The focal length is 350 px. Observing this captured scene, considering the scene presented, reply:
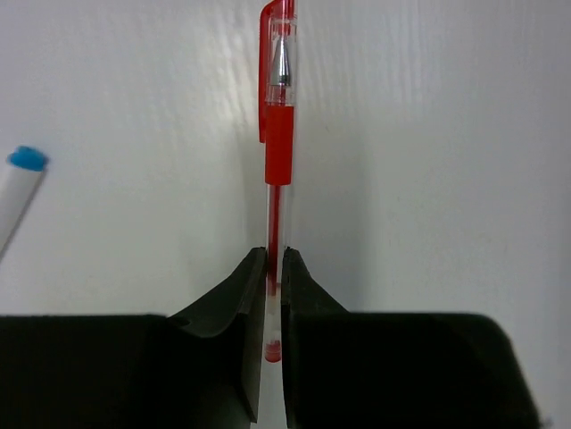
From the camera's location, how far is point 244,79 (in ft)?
0.486

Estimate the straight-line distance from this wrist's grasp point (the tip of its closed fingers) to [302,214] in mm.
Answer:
26

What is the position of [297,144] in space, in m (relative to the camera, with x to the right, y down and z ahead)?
(0.004, -0.031, 0.155)

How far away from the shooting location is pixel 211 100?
0.490ft

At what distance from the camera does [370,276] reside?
169 millimetres

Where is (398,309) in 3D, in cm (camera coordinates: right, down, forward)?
(5.4, 4.7, 17.3)

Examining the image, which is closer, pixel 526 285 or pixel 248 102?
pixel 248 102

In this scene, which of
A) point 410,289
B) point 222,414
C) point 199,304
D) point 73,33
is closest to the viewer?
point 222,414

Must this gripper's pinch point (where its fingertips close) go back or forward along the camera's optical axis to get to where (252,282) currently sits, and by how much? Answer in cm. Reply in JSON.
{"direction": "back", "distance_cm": 4.6}

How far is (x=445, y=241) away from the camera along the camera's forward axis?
16.7 centimetres

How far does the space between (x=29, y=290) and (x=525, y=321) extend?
245 millimetres

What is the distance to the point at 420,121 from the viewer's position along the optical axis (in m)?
0.155

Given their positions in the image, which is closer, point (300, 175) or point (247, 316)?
point (247, 316)

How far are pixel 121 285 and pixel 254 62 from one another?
11.9 centimetres

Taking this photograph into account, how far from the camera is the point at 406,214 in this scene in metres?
0.163

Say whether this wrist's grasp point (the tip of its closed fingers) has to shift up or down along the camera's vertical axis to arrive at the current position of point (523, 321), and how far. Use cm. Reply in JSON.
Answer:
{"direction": "down", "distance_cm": 3.6}

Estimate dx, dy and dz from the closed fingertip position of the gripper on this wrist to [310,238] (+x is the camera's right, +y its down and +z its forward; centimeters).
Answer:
(1.7, -0.8, 1.5)

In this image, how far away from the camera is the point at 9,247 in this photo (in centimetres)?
15.8

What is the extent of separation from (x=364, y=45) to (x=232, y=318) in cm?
12.6

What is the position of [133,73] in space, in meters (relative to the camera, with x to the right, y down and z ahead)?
(-0.065, -0.059, 0.146)

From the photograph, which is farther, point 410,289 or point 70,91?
point 410,289

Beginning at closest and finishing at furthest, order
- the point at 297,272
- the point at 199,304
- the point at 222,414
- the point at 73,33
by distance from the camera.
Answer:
the point at 222,414 → the point at 199,304 → the point at 297,272 → the point at 73,33

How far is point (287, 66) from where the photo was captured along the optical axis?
0.402 ft

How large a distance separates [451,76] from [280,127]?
0.275 ft

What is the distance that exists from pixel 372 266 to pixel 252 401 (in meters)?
0.095

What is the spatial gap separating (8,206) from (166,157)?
7.4 centimetres

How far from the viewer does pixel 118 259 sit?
162mm
